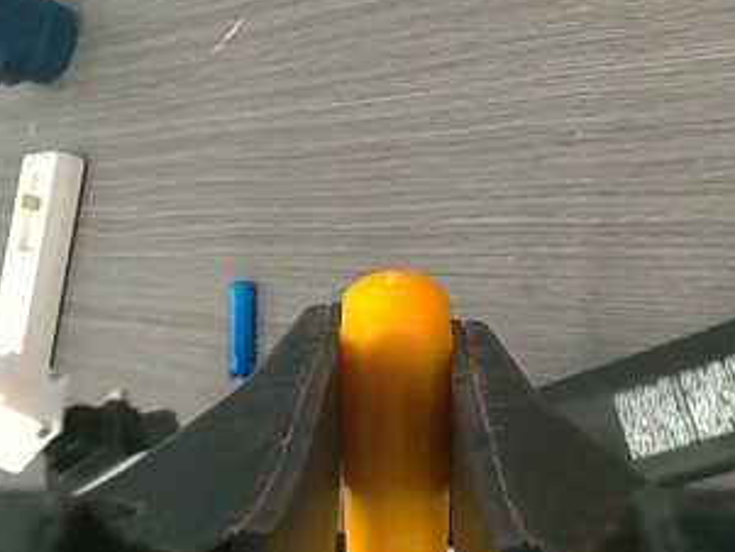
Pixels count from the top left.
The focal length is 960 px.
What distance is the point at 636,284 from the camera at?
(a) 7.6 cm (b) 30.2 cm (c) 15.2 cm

(b)

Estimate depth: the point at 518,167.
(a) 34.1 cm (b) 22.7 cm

(a)

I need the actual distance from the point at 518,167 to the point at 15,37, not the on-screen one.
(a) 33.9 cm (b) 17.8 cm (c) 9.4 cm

(a)

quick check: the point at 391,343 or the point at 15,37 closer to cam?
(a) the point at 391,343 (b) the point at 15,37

(a)

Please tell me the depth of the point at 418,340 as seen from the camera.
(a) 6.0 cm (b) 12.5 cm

(b)

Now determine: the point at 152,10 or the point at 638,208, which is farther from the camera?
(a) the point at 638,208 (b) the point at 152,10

(b)

